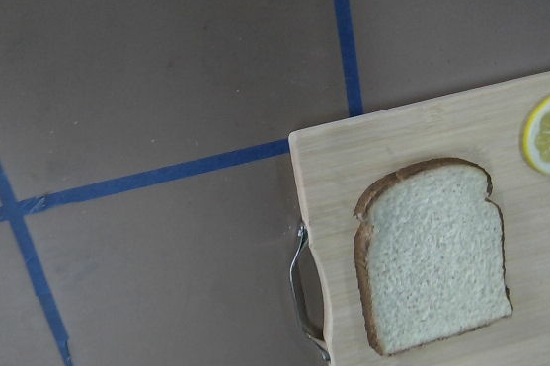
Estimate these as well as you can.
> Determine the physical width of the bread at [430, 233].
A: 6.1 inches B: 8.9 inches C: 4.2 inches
C
